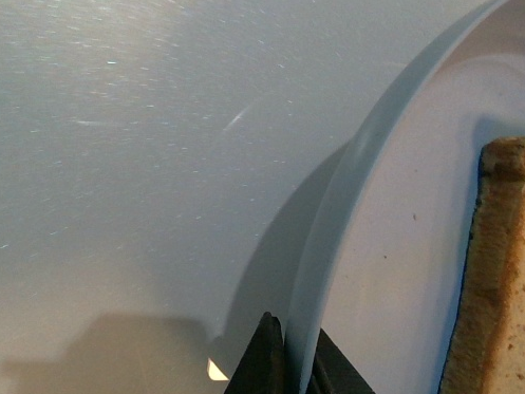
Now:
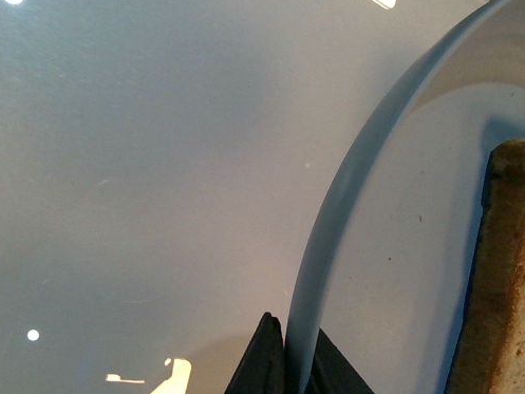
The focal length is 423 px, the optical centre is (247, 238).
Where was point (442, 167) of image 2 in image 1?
moved
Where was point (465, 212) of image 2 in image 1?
moved
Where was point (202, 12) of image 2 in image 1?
out of view
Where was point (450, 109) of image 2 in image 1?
moved
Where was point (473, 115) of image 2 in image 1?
moved
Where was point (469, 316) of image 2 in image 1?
moved
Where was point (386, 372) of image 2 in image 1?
moved
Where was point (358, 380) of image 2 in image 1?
on the gripper
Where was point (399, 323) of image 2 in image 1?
moved
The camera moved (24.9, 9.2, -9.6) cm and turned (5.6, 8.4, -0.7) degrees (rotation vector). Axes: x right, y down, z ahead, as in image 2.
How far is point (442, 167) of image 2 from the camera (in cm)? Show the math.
Same point in image 1: it moved, so can't triangulate
Estimated depth ≈ 12.7 cm
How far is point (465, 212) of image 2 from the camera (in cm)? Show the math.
Same point in image 1: it moved, so can't triangulate
Estimated depth ≈ 13.8 cm
